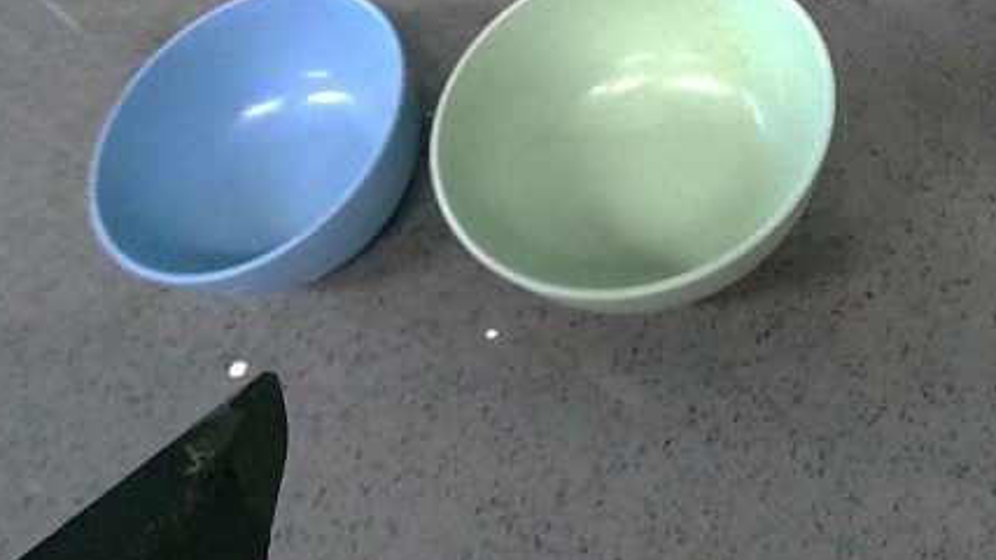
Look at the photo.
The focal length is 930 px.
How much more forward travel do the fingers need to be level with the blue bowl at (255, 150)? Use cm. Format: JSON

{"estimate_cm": 27.8}

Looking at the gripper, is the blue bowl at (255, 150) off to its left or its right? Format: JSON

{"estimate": "left"}

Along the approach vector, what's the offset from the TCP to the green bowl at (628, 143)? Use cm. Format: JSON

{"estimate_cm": 23.7}

